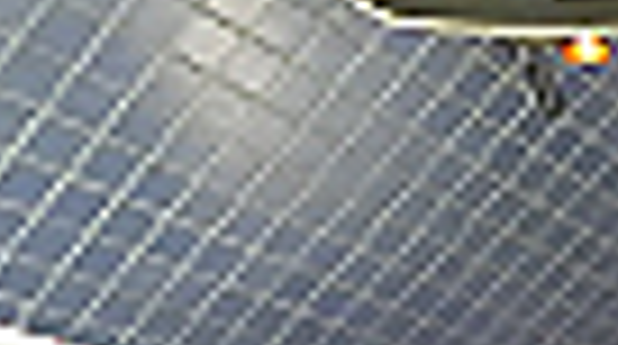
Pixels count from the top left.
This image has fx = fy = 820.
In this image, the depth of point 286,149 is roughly 81.3 cm.
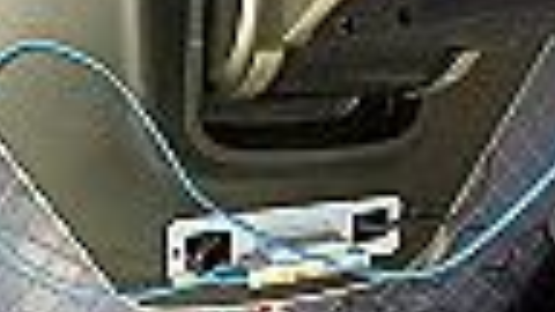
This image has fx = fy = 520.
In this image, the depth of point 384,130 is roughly 45.9 cm.
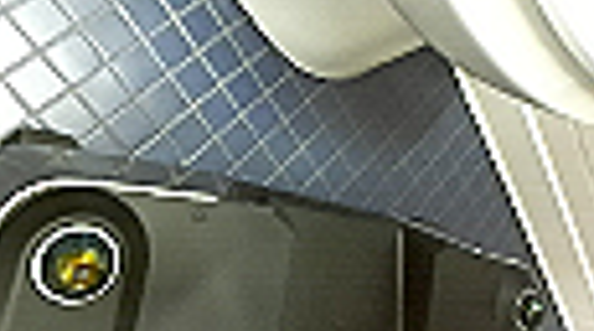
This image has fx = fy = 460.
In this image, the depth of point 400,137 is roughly 85.2 cm.
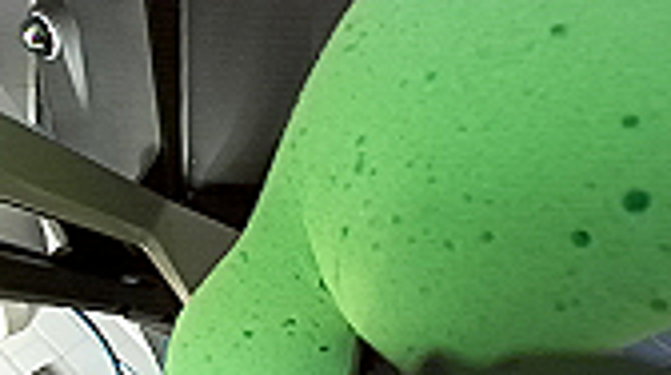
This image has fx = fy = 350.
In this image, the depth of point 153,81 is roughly 37.4 cm.
